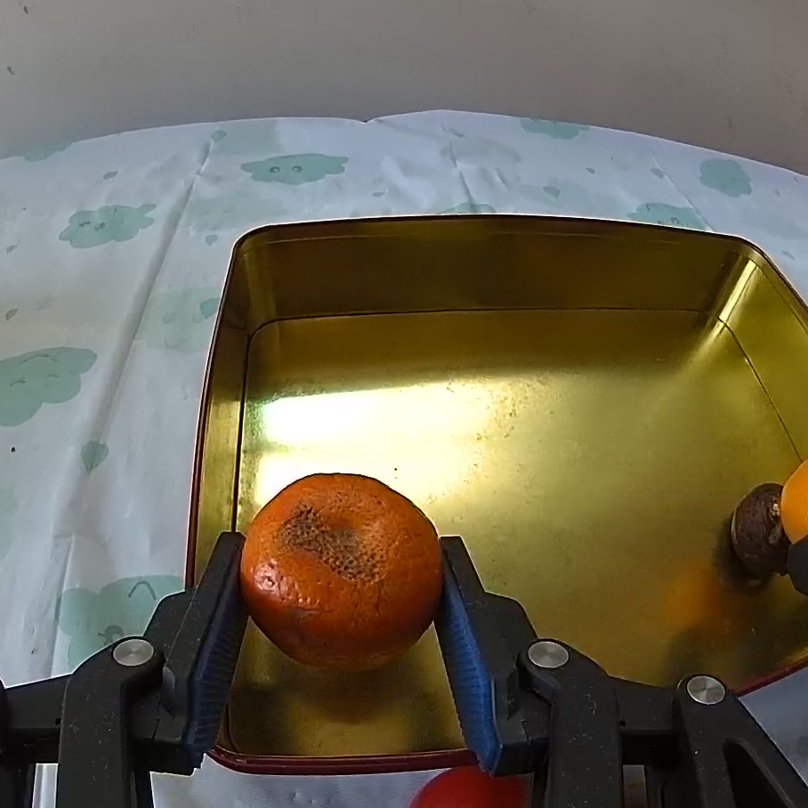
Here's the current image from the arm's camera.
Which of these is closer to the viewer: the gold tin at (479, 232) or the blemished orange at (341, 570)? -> The blemished orange
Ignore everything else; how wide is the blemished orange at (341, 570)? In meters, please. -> Approx. 0.039 meters
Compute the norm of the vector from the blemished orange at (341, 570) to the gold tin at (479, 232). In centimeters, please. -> Approx. 15.2 centimeters
